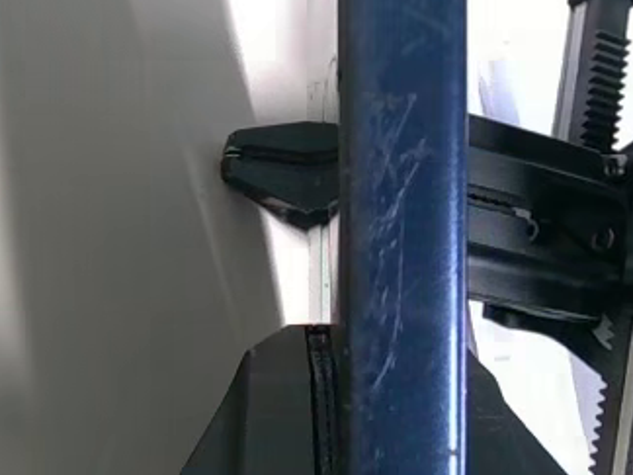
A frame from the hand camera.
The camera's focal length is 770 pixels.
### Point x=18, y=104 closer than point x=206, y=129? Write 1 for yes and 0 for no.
1

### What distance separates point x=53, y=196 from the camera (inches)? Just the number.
4

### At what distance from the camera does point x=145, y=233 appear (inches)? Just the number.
4

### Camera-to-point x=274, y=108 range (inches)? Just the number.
6

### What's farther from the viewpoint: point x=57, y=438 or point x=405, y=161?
point x=57, y=438

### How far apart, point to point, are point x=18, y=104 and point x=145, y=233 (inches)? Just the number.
1

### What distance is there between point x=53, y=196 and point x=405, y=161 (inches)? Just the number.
2

